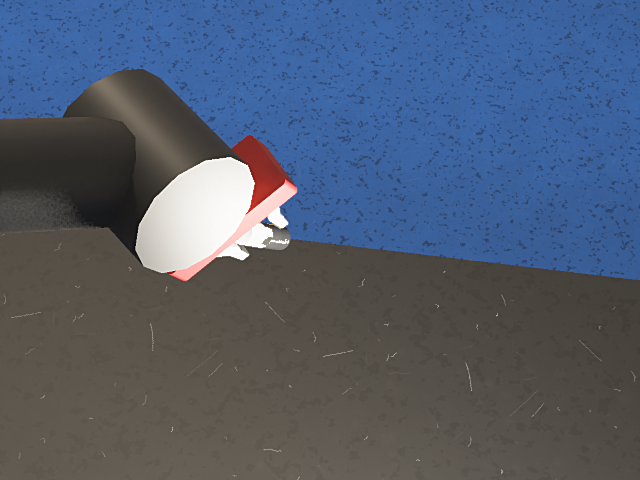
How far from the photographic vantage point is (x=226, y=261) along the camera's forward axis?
6.309ft

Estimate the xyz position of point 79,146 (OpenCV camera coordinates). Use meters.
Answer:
(-0.140, -0.054, 1.178)

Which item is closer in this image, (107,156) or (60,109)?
(107,156)

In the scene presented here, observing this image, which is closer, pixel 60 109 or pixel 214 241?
pixel 214 241

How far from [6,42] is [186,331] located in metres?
1.418

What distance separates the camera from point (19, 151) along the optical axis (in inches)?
45.41

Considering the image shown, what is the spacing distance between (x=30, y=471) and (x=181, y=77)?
143.7 centimetres

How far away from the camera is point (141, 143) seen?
1.200 metres

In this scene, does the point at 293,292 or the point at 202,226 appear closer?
the point at 202,226

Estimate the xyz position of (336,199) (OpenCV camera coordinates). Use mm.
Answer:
(24, -59, 2962)

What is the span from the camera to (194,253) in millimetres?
1241

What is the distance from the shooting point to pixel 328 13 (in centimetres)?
322.4

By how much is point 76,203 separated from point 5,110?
194.0 cm

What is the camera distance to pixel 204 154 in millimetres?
1194

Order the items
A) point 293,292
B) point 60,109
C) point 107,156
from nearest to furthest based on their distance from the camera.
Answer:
1. point 107,156
2. point 293,292
3. point 60,109

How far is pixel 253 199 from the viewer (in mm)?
1340

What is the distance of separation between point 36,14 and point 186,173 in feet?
6.871

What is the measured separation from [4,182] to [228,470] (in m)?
0.671

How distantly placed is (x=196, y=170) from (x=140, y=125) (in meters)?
0.048

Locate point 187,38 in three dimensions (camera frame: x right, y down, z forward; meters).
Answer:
(-0.209, -0.317, 3.185)

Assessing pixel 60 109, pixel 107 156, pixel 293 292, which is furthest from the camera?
pixel 60 109

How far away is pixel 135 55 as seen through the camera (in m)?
3.160

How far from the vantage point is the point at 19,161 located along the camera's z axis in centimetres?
115.1
